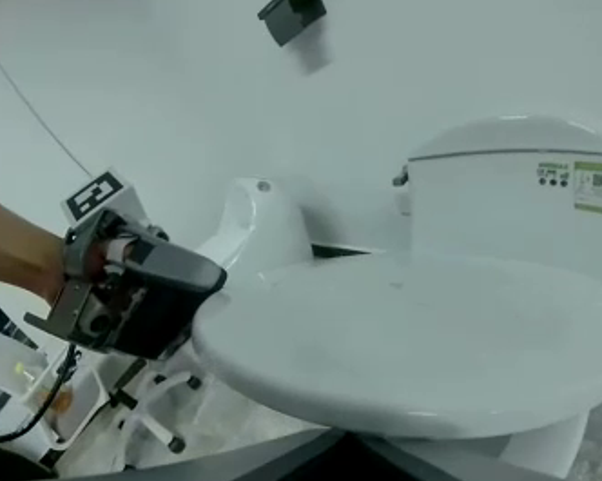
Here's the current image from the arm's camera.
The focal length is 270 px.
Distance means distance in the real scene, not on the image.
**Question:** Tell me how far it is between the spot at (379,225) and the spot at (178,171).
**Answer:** That's roughly 1.213 m.

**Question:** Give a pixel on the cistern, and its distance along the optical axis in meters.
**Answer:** (519,198), 0.359 m

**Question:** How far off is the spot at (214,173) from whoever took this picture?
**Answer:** It's 1.732 m away.

